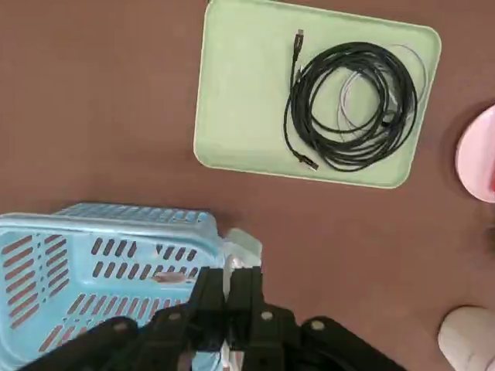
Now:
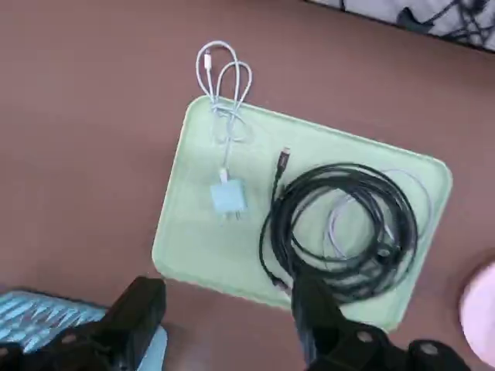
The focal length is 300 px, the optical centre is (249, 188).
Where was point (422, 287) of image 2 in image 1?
[422, 147]
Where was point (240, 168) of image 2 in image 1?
[259, 57]
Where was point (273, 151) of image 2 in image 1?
[288, 38]
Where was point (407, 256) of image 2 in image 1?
[409, 119]
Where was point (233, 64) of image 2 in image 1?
out of view
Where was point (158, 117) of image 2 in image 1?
[182, 17]
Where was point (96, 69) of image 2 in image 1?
out of view
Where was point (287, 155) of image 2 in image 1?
[301, 37]
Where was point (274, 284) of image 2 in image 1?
[300, 161]
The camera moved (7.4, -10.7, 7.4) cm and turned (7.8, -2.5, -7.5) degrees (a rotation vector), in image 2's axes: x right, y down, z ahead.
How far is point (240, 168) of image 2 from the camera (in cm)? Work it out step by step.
In image 1: (259, 57)
Lens distortion: small
Without the rotation = (259, 57) rotated by (-7.8, 2.5, 7.5) degrees = (285, 106)
Shift in y = 106 − 168 = -62 px
Pixels from centre = 106 − 188 = -82 px
Depth = (focal length × move down − pixels from centre × move ahead) ÷ shift = (300 × (-10.7) − (-82) × 7.4) ÷ (-62) = (-3210 − (-606.8)) ÷ (-62) = -2603.2 ÷ (-62) = 42.0 cm
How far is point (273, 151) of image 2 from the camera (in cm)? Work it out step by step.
In image 1: (288, 38)
Lens distortion: small
Without the rotation = (288, 38) rotated by (-7.8, 2.5, 7.5) degrees = (315, 92)
Shift in y = 92 − 151 = -59 px
Pixels from centre = 92 − 188 = -96 px
Depth = (focal length × move down − pixels from centre × move ahead) ÷ shift = (300 × (-10.7) − (-96) × 7.4) ÷ (-59) = (-3210 − (-710.4)) ÷ (-59) = -2499.6 ÷ (-59) = 42.4 cm
